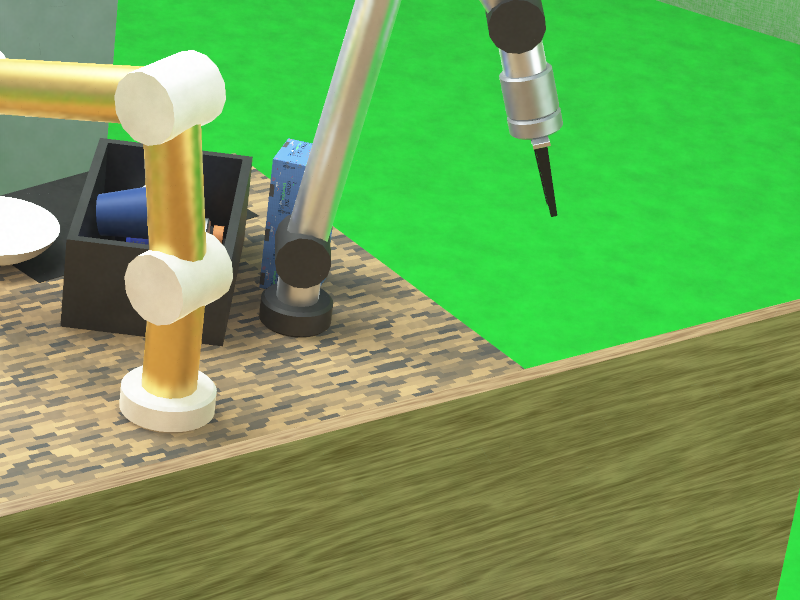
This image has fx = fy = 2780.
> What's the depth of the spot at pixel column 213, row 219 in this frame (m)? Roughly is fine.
approximately 3.6m
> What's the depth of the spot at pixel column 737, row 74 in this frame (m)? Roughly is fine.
approximately 6.2m
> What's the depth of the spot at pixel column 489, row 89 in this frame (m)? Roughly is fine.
approximately 6.0m
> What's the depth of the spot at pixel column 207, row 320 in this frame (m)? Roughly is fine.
approximately 3.4m
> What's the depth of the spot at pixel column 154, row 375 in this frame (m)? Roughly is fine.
approximately 3.2m
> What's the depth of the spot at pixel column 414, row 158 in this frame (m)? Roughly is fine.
approximately 5.6m
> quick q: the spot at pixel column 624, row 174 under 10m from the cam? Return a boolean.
true
